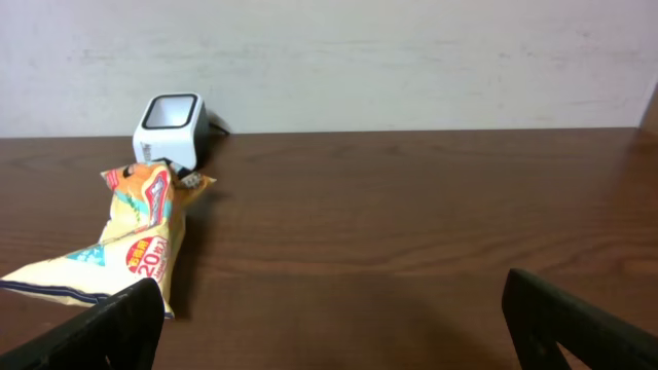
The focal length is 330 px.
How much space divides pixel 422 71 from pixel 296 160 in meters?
0.264

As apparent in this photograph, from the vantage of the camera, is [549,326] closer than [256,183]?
Yes

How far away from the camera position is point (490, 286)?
1.008 ft

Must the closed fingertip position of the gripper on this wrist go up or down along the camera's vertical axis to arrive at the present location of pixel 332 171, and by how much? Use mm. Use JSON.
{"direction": "up", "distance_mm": 53}

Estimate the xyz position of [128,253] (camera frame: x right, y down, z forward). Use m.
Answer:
(-0.162, 0.057, 0.271)

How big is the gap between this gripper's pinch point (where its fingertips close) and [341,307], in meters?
0.210

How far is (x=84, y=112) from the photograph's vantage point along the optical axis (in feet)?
1.980

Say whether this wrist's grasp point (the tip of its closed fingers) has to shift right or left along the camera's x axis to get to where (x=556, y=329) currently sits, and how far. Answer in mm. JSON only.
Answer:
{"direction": "right", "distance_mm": 52}

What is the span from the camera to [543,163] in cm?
50.1

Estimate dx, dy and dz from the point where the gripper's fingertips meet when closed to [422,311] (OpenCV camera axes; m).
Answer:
(0.083, 0.075, 0.190)

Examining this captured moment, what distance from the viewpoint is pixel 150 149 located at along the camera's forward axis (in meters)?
0.479

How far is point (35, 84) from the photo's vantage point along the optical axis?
1.900ft

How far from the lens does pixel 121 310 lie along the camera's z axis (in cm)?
7.6

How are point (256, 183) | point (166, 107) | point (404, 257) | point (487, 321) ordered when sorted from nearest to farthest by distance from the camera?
point (487, 321) < point (404, 257) < point (256, 183) < point (166, 107)

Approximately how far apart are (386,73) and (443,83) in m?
0.103

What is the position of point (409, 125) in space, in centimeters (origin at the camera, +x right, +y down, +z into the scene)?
(15.4, -10.6, 61.6)

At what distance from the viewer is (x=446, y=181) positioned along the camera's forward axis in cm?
46.3

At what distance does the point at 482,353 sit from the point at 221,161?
43.3 cm

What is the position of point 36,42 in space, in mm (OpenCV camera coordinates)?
(-476, -232, 544)

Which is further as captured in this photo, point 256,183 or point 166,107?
point 166,107

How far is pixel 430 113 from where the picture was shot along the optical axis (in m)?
0.604

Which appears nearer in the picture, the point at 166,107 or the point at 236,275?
the point at 236,275

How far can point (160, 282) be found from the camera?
0.265 meters

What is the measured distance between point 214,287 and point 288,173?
0.716 ft

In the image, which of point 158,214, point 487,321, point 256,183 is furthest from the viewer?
point 256,183

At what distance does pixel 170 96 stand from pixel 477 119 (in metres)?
0.535

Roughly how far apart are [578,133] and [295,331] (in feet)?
2.014
